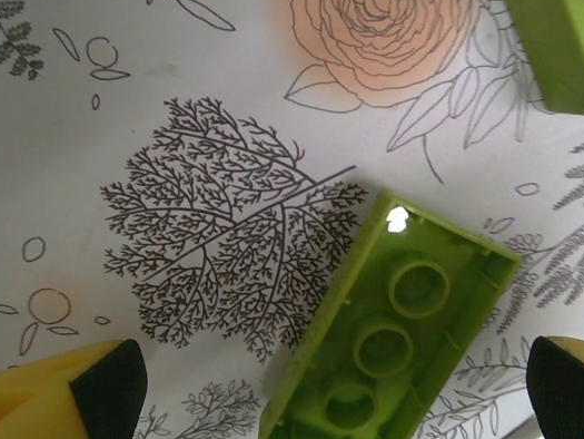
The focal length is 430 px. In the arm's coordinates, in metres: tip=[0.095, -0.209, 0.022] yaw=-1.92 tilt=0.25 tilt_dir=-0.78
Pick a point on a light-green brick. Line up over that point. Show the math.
Light-green brick: pixel (391, 345)
Where the gripper would land: (333, 349)
Error right in the picture ≈ 0.013 m
Error up in the picture ≈ 0.002 m
Picture right, in the arm's axes = (cos(yaw), sin(yaw)) = (cos(-1.92), sin(-1.92)) = (-0.342, -0.940)
Picture up, in the arm's axes = (-sin(yaw), cos(yaw)) = (0.940, -0.342)
Move = error right · picture right + error up · picture up = 0.013 · (-0.342, -0.940) + 0.002 · (0.940, -0.342) = (-0.003, -0.013) m
New position = tip + move = (0.095, -0.209) + (-0.003, -0.013) = (0.092, -0.222) m
Length of the move = √((-0.003)² + (-0.013)²) = 0.013 m
Lined up before moving (within 0.02 m)? 0.013 < 0.02, so yes
